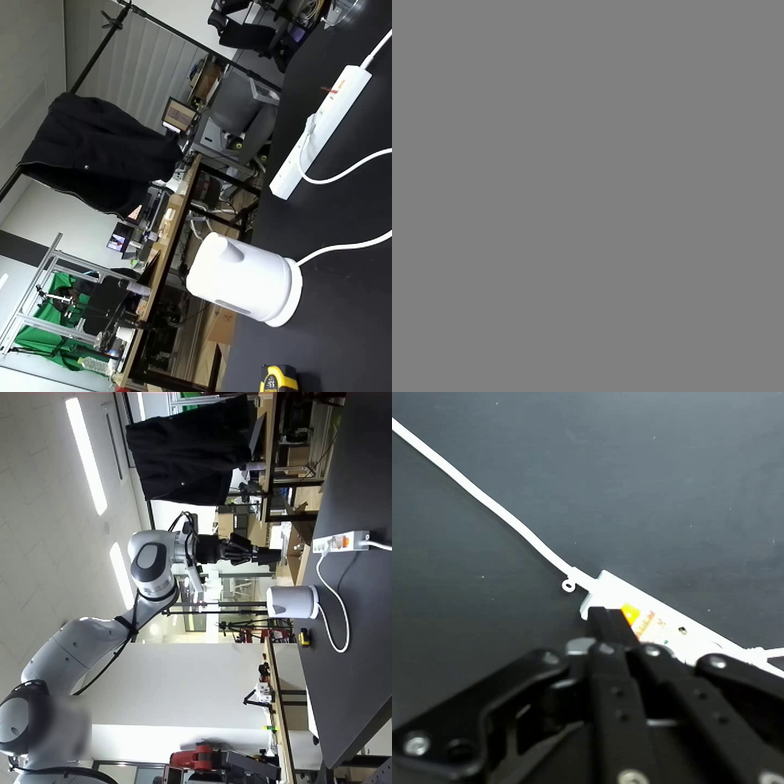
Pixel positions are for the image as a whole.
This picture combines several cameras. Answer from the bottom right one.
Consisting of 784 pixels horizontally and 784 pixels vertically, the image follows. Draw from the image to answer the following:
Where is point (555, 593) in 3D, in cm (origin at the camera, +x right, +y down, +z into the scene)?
(-3.5, 0.7, 42.6)

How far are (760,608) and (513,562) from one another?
0.861 feet

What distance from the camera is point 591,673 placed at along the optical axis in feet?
0.375

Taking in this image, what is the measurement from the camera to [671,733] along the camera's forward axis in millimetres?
98

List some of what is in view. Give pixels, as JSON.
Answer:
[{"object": "white cord", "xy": [489, 504]}]

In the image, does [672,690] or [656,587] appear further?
[656,587]

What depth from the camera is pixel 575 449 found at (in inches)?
15.62

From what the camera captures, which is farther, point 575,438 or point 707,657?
point 575,438

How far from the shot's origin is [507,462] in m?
0.394

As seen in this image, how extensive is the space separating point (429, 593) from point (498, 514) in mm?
116

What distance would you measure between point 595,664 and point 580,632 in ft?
1.034

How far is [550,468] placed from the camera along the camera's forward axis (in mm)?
399

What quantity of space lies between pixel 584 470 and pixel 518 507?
0.250ft

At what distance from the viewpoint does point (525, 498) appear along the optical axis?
403mm

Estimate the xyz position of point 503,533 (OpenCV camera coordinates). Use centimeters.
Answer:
(-8.9, -5.8, 40.9)

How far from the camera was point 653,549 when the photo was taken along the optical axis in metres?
0.423

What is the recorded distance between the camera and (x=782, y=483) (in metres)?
0.417

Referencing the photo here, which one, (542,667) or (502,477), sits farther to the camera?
(502,477)
